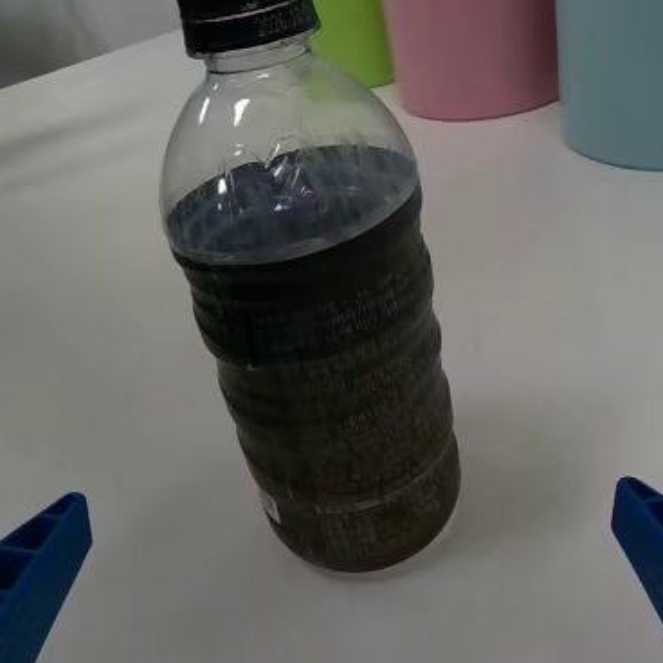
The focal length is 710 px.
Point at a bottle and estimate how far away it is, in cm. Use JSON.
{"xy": [296, 222], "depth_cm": 16.0}
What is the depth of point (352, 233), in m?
0.164
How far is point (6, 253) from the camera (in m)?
0.497
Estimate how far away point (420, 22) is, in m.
0.527
